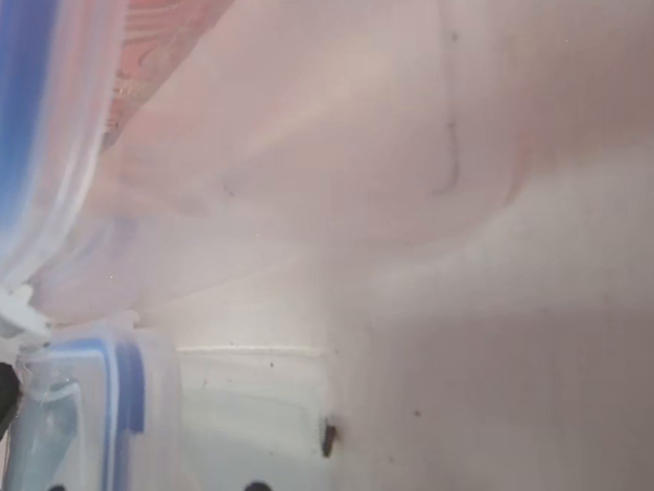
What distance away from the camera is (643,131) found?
0.285ft

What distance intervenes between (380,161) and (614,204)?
0.146 feet

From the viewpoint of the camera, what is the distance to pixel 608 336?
0.285 feet

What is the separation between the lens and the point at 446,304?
105mm

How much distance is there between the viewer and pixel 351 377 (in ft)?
0.396

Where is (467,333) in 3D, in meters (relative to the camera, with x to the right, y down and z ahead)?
(0.023, 0.014, 0.102)

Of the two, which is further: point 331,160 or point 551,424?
point 331,160

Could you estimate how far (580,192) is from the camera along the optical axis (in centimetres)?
9.2

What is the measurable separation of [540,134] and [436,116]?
2.0cm

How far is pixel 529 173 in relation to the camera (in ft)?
0.320

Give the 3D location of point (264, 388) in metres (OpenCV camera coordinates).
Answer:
(-0.018, 0.038, 0.144)

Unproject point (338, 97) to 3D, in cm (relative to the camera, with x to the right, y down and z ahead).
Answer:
(0.2, -3.5, 13.3)

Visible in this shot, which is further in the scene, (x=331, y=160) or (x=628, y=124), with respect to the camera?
(x=331, y=160)

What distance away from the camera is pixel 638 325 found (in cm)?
8.5

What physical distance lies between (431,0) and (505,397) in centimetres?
7.4

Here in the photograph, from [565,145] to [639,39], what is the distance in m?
0.015

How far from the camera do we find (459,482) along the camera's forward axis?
0.327 feet

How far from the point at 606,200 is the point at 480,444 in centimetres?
4.1

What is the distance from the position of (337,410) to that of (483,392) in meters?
0.036

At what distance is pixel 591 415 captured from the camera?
0.087 meters
